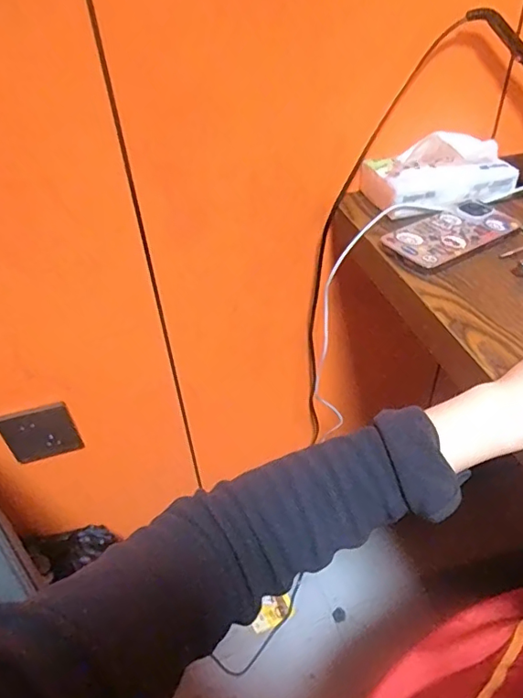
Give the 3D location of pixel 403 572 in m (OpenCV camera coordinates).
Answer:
(0.277, 0.434, 0.981)

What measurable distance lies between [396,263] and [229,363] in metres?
0.312

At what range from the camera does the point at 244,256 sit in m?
0.650

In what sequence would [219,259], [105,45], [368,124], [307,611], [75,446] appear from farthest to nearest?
[307,611] > [75,446] > [219,259] > [368,124] > [105,45]

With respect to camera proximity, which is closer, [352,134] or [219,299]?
[352,134]

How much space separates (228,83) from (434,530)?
0.860 m

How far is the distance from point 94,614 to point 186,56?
1.435ft

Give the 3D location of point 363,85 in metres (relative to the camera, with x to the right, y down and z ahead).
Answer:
(0.107, -0.271, 0.546)

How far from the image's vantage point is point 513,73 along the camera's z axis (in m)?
0.554

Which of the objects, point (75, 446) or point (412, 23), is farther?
point (75, 446)

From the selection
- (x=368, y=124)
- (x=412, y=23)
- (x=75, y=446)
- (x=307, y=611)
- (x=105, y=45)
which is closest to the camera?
(x=105, y=45)

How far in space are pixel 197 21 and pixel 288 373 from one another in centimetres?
43.7

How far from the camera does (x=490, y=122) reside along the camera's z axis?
58.9 cm

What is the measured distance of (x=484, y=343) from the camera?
1.326 ft

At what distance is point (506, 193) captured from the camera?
1.812 ft

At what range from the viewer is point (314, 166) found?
1.962 feet

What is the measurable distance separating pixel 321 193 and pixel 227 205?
116mm

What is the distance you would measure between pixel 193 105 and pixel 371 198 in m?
0.219

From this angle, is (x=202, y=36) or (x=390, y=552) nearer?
(x=202, y=36)

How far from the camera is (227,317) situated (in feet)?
2.276

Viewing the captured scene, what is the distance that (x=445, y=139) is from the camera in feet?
1.663

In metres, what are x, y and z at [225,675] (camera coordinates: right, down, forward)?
(-0.061, 0.566, 0.892)

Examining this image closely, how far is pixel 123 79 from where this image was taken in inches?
17.39
